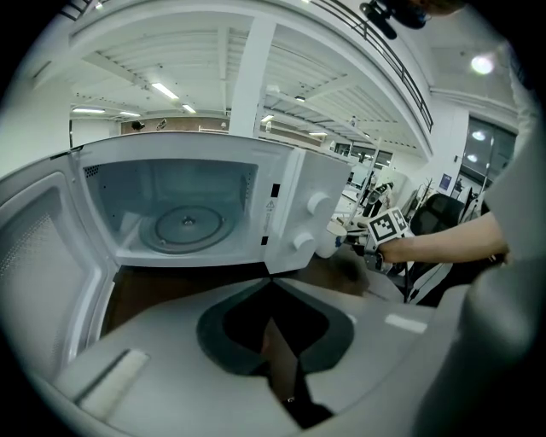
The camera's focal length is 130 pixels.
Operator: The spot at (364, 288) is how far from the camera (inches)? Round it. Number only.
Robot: 11
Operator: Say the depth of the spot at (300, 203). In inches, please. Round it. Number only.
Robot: 7
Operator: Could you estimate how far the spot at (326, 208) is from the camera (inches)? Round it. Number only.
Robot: 8
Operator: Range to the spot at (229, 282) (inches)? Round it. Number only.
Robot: 9
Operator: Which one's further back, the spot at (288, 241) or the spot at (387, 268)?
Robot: spot at (387, 268)
